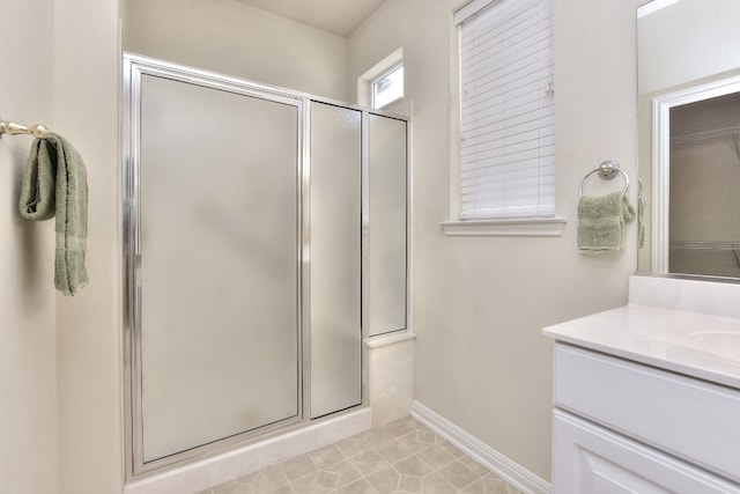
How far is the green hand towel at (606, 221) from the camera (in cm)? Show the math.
Endpoints: (607, 194), (607, 250)
Actual size: about 19.9 cm
Size in the image = 250 - 194 = 56 px
Focal length: about 340 px
Distance = focal length * actual size / size in the image = 340 * 19.9 / 56 = 120.8 cm
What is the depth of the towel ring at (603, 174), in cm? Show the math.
Endpoints: (579, 183), (629, 183)
Actual size: about 18.2 cm
Size in the image = 629 - 579 = 50 px
Distance = focal length * actual size / size in the image = 340 * 18.2 / 50 = 123.8 cm
